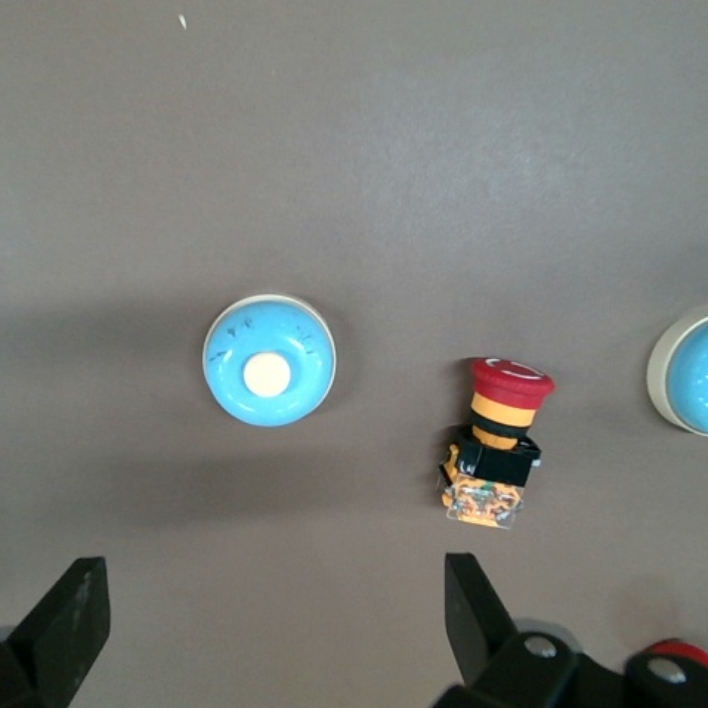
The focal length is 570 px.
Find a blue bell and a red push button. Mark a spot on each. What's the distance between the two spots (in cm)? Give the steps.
Blue bell: at (268, 362), depth ≈ 24.4 cm
Red push button: at (497, 442), depth ≈ 26.6 cm
Difference across the image ≈ 11.1 cm
Depth difference = 26.6 − 24.4 = 2.2 cm
Total distance = √(difference across the image² + depth difference²) = √(11.1² + 2.2²) = 11.3 cm
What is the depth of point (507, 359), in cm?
28.6
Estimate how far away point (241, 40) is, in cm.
25.6
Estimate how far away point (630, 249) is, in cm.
27.6
